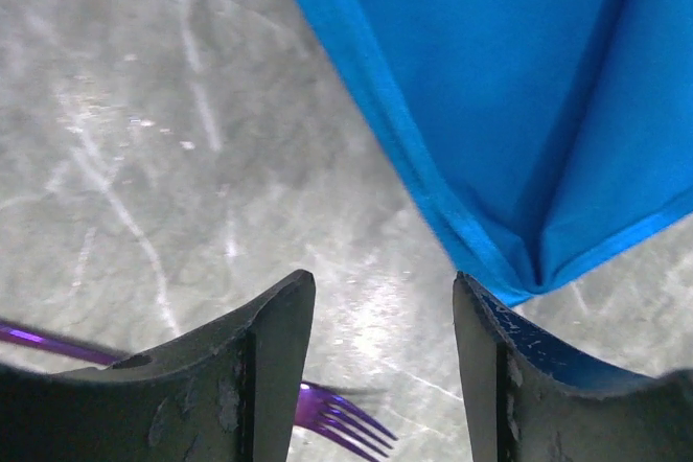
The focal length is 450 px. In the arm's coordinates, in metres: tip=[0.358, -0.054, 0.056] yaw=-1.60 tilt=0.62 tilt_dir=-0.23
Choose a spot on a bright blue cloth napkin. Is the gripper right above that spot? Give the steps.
Bright blue cloth napkin: pixel (578, 97)
Going straight down, the gripper lands at: (372, 237)
Gap right in the picture ≈ 0.085 m
Gap up in the picture ≈ 0.058 m
Picture right, in the arm's axes = (cos(yaw), sin(yaw)) = (cos(-1.60), sin(-1.60)) = (-0.029, -1.000)
Picture up, in the arm's axes = (-sin(yaw), cos(yaw)) = (1.000, -0.029)
Move = gap right × picture right + gap up × picture up = 0.085 × (-0.029, -1.000) + 0.058 × (1.000, -0.029) = (0.056, -0.087) m
Goal = tip + move = (0.358, -0.054) + (0.056, -0.087) = (0.414, -0.141) m
Length of the move = √(0.056² + (-0.087)²) = 0.103 m
Lined up (within 0.02 m)? 0.103 ≥ 0.02, so no
